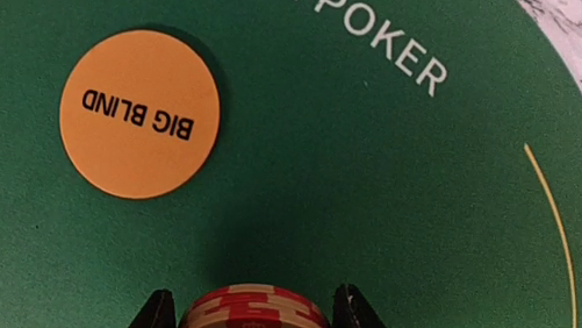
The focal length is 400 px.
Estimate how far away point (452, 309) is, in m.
0.11
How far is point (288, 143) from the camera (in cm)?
11.4
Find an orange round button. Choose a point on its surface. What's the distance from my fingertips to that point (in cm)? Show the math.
Where the fingertips would meet: pixel (253, 309), depth ≈ 9.4 cm
Orange round button: pixel (141, 100), depth ≈ 11.3 cm
Forward = object depth − fingertip depth = 11.3 − 9.4 = 1.9 cm
Right of the fingertips ≈ -3.2 cm
Down from the fingertips ≈ -5.4 cm
Total distance = √(forward² + right² + down²) = √(1.9² + (-3.2)² + (-5.4)²) = 6.6 cm
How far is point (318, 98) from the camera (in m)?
0.12
